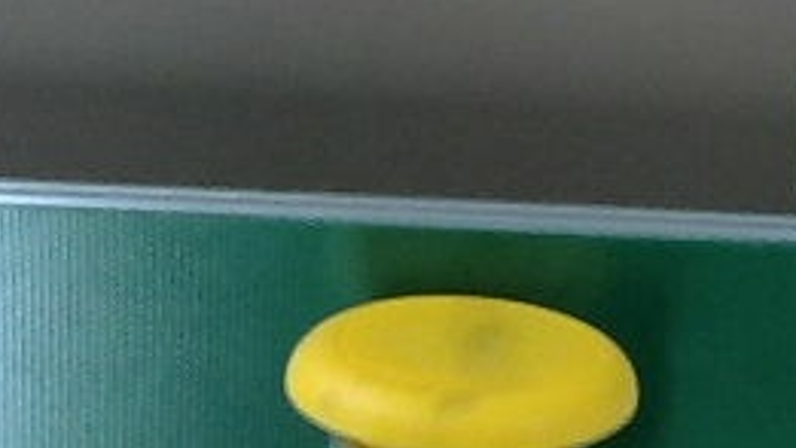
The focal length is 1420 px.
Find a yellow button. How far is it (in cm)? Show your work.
Pixel: (462, 394)
Endpoints: (288, 393), (635, 393)
Size in the image = 635 - 288 = 347 px
Actual size ≈ 4.2 cm
Depth = focal length * actual size / size in the image = 1420 * 4.2 / 347 = 17.2 cm
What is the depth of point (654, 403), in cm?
18.5
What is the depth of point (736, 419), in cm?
18.5
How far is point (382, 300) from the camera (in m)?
0.183
